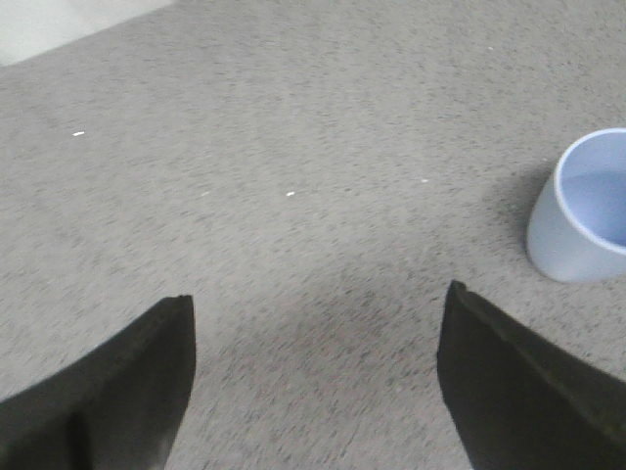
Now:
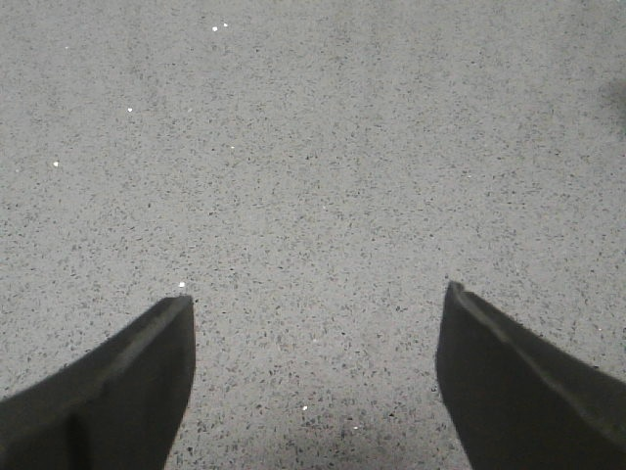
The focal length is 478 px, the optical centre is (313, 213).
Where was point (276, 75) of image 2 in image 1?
[139, 262]
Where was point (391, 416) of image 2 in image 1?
out of view
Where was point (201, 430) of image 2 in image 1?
out of view
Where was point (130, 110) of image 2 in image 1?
out of view
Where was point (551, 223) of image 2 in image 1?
hidden
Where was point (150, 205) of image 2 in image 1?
out of view
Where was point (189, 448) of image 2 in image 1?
out of view
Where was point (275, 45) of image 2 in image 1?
[129, 214]
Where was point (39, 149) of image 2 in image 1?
out of view
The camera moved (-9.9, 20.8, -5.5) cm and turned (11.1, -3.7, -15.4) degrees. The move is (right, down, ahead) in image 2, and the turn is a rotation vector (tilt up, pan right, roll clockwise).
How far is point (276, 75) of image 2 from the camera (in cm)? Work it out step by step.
Match in image 1: (139, 262)
Lens distortion: small
Without the rotation = (139, 262) rotated by (-11.1, 3.7, 15.4) degrees = (149, 310)
Shift in y = 310 - 75 = 235 px
Pixels from centre = 310 - 213 = 97 px
Depth = (focal length * move down - pixels from centre * move ahead) / shift = (478 * 20.8 - 97 * (-5.5)) / 235 = (9942.4 - (-533.5)) / 235 = 10475.9 / 235 = 44.6 cm
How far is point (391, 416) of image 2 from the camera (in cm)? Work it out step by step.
Match in image 1: out of view, so can't triangulate
Estimated depth ~ 27.1 cm
